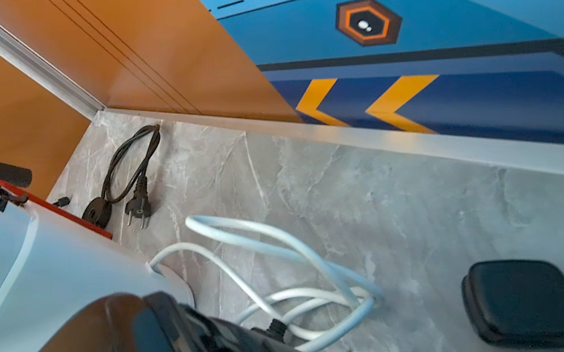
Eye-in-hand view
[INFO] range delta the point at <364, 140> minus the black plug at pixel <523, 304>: 155 mm
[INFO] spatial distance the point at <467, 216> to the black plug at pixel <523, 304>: 82 mm
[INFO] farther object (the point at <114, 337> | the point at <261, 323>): The point at <261, 323>
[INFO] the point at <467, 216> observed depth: 318 mm
